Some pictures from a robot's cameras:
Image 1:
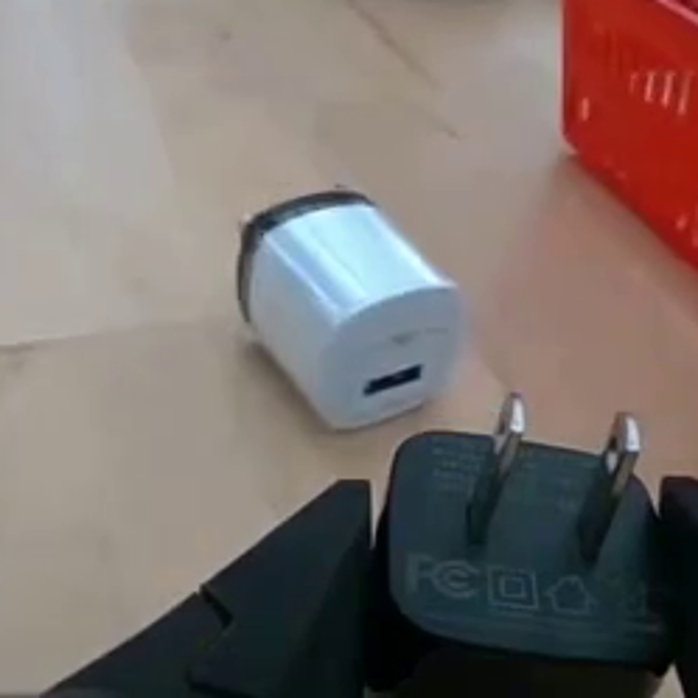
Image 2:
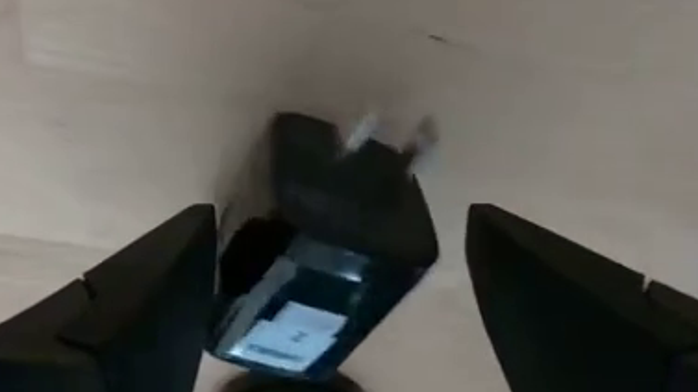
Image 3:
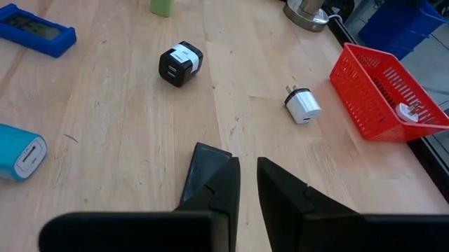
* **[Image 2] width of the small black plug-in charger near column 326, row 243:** 0.031 m
